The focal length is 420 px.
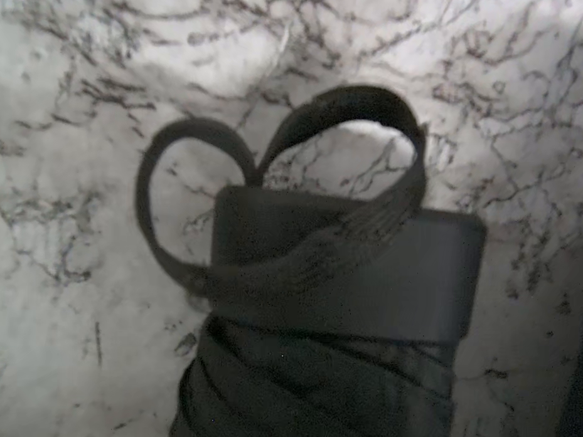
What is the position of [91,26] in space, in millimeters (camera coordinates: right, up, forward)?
(-40, 35, 87)

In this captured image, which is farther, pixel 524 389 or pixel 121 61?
pixel 524 389

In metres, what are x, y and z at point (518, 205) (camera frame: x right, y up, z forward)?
(0.055, 0.002, 0.107)

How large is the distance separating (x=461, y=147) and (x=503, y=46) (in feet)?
0.07

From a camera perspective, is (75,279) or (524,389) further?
(524,389)

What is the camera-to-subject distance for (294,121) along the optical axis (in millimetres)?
95

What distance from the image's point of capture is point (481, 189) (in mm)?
105

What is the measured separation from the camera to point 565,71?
107mm

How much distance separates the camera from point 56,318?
0.09 meters

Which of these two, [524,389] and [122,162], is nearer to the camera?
[122,162]

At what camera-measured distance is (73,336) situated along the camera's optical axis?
9.0 cm

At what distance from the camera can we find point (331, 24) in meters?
0.10

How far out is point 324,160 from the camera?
0.321ft

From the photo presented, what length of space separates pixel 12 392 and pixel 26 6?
7.5 cm

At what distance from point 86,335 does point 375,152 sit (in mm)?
76

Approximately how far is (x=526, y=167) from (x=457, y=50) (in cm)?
3.1

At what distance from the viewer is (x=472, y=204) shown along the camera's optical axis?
0.345 feet

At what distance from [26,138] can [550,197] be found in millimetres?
120

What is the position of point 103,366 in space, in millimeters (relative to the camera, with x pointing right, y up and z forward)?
(-44, -32, 92)

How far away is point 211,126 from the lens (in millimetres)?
93
